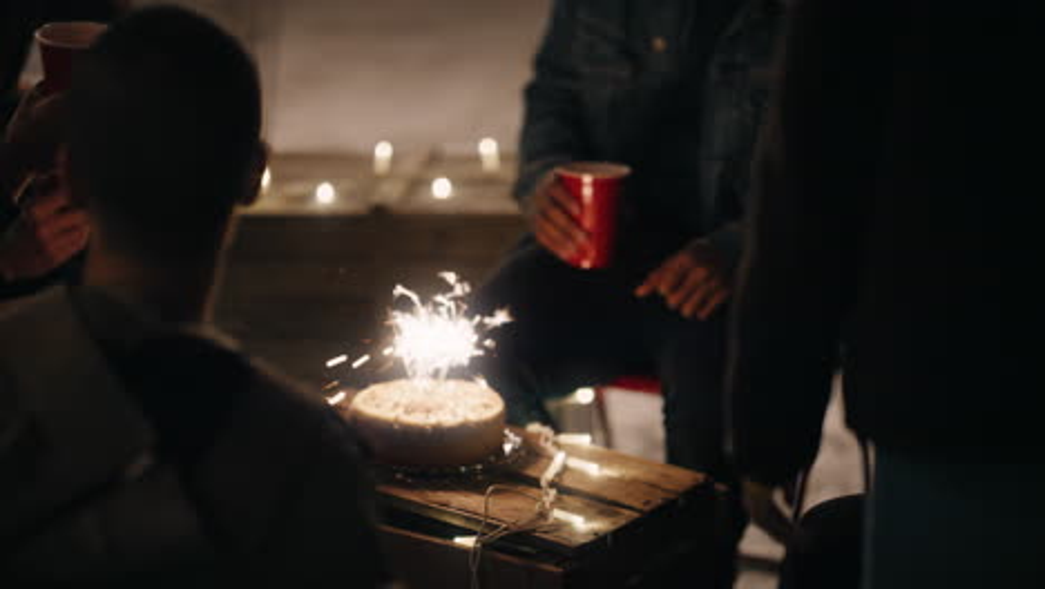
Tell me if the surface at <519, 402> is farther away than the white frosted cake at <429, 422>. yep
Tell me if the red plastic cup at <595, 206> is farther away than the surface at <936, 150>. yep
how far is the white frosted cake at <429, 422> from the red plastic cup at <595, 206> in real life
Reply in plain English. Roughly 0.4 meters.
How far away does the surface at <898, 190> sit from the point where this was shot? Reply in plain English. 1.7 meters from the camera.
Would you say the surface at <184, 304> sits under 3.3 meters away from the camera? yep
